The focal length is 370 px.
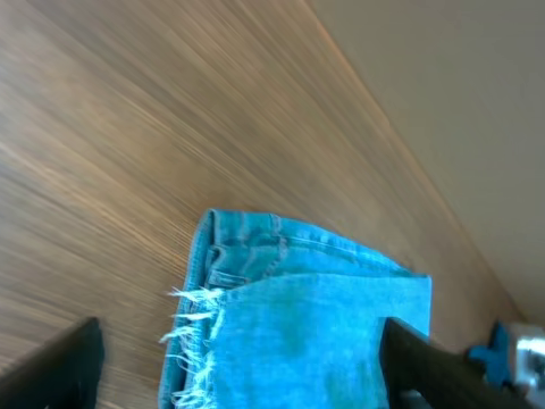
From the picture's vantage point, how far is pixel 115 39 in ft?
1.014

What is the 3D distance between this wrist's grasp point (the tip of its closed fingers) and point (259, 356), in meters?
0.317

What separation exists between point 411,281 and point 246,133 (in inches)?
14.76

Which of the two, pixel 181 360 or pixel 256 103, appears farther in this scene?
pixel 256 103

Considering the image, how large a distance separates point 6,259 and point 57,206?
51mm

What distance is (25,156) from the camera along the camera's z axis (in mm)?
260

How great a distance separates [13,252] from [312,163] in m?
0.340

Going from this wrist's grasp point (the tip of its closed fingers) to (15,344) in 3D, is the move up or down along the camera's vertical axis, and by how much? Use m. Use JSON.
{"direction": "down", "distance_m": 0.068}

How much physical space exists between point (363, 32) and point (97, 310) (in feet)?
1.474

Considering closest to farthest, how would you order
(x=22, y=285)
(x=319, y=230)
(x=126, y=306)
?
(x=22, y=285) → (x=126, y=306) → (x=319, y=230)

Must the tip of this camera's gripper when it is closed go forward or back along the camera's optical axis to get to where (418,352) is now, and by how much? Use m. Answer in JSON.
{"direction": "back", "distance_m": 0.017}

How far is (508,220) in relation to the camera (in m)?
0.701

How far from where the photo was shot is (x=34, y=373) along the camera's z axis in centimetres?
6.3

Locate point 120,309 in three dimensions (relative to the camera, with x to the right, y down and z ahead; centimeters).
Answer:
(-12.9, 9.0, 30.4)

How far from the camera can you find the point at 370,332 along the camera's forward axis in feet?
1.699

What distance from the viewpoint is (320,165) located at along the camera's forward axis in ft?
1.600

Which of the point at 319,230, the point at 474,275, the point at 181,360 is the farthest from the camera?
the point at 474,275

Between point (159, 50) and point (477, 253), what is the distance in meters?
0.777

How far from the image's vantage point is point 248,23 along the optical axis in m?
0.413

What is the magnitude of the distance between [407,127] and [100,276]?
19.86 inches

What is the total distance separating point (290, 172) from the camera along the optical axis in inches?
17.64

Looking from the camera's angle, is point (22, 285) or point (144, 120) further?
point (144, 120)

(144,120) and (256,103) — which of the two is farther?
(256,103)

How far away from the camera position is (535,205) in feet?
2.076

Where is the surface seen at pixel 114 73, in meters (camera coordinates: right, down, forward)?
(-0.137, -0.113, 0.307)

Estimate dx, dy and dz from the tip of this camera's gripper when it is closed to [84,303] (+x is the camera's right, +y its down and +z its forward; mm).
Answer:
(-143, 46, 190)

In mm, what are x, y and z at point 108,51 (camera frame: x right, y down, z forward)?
(-141, -131, 305)
